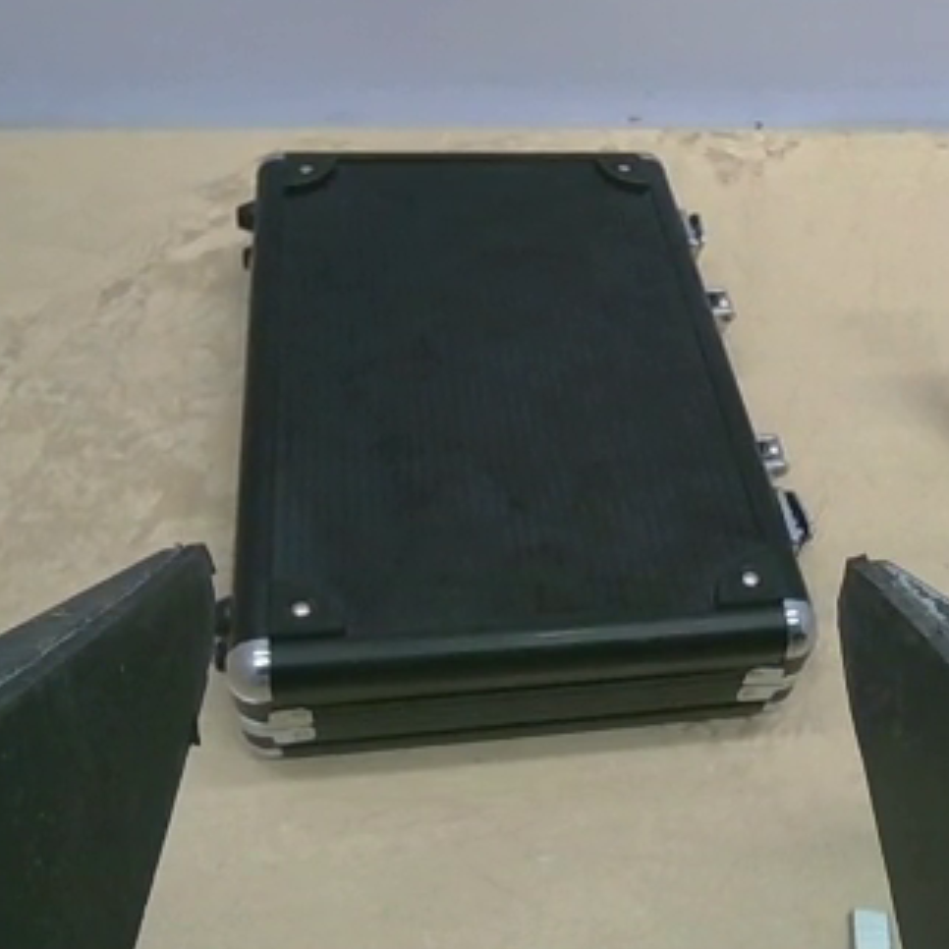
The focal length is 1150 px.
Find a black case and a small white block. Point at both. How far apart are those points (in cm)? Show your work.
Black case: pixel (517, 526), depth: about 42.1 cm
Small white block: pixel (870, 923), depth: about 39.2 cm
Difference across the image: about 18.2 cm
Depth difference = 42.1 - 39.2 = 2.9 cm
Distance = sqrt(difference across the image^2 + depth difference^2) = sqrt(18.2^2 + 2.9^2) = 18.4 cm
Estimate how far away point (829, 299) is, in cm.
62.8
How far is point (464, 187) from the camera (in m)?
0.561
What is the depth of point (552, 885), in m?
0.392
